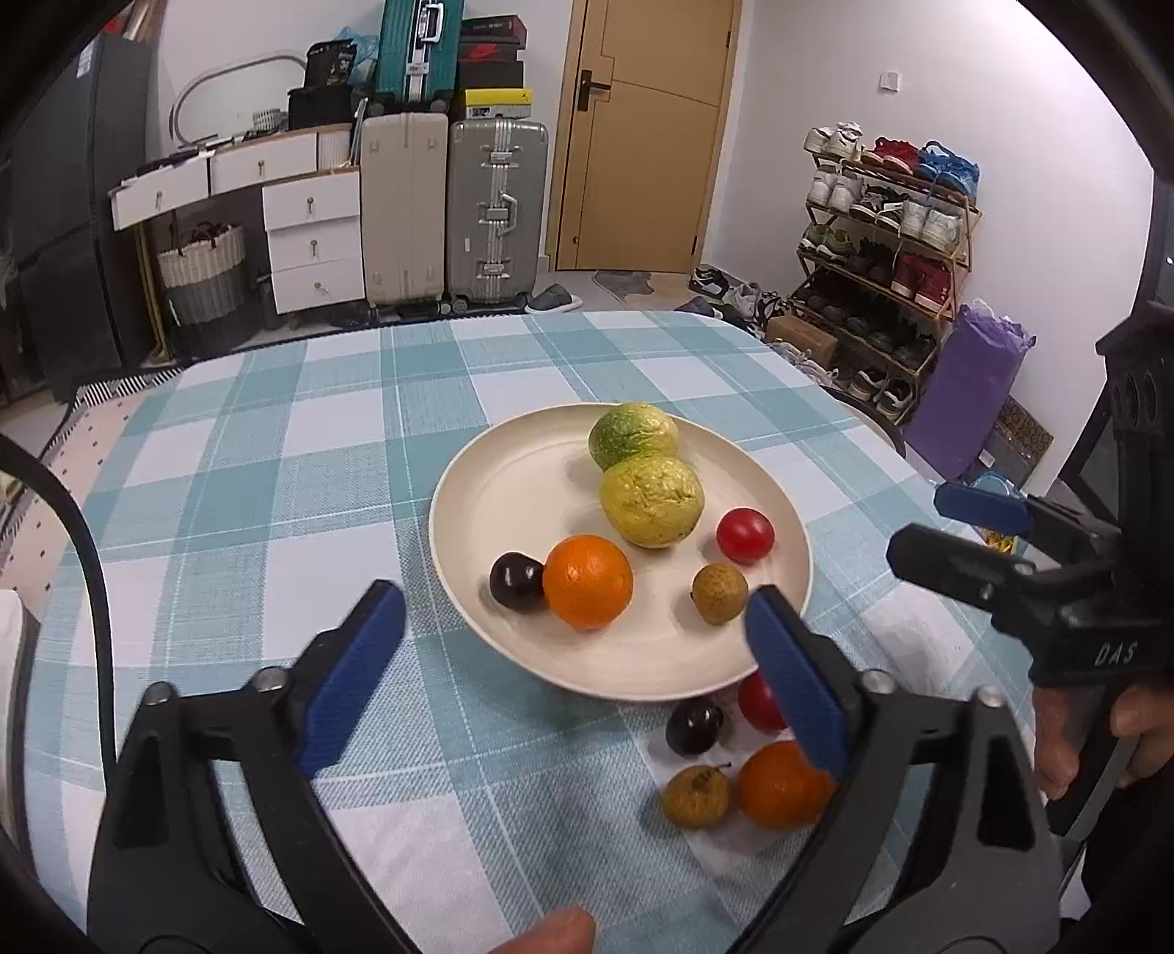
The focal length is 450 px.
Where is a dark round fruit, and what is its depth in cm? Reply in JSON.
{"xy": [515, 577], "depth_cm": 18.8}
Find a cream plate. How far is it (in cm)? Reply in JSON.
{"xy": [519, 488], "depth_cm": 25.9}
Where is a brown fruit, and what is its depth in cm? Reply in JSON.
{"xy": [695, 800], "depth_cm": 11.9}
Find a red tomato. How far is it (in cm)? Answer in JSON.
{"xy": [743, 531], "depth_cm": 22.1}
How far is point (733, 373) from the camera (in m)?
0.43
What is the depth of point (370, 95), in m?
1.03
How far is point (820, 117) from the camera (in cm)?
137.3
